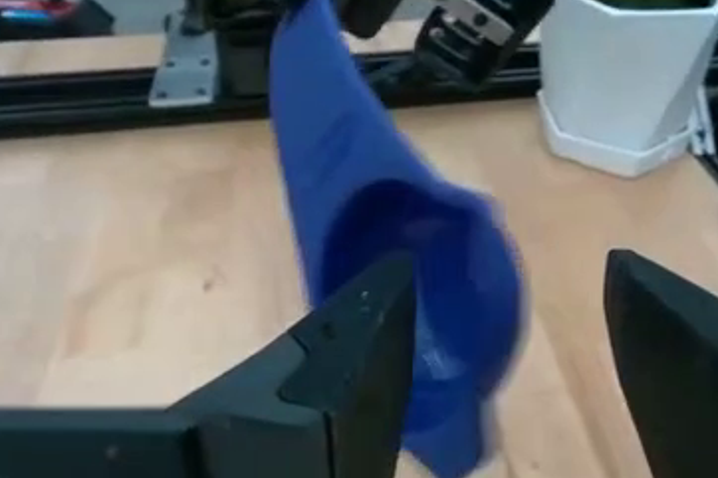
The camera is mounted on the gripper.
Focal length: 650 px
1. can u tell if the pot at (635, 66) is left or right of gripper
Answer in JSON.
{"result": "right"}
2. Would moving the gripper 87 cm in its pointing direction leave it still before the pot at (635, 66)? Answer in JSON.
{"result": false}
